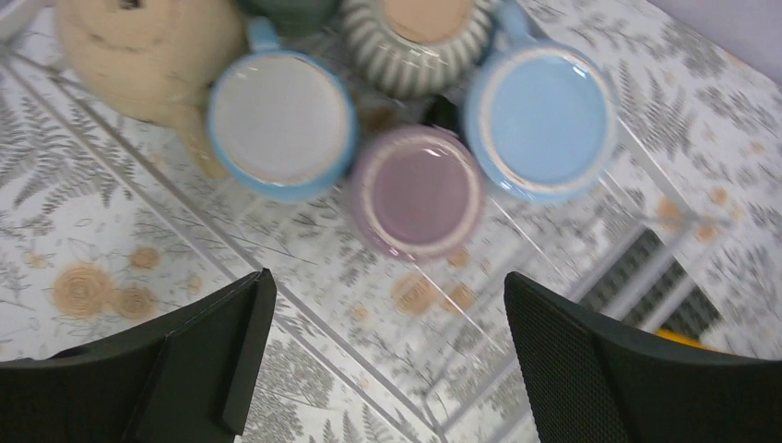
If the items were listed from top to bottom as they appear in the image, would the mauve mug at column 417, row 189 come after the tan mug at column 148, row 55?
yes

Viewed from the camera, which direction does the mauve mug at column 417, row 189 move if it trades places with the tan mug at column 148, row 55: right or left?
left

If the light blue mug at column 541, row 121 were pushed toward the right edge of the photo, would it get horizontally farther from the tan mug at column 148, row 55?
yes

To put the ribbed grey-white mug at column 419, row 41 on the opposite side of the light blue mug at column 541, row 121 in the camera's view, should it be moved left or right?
right

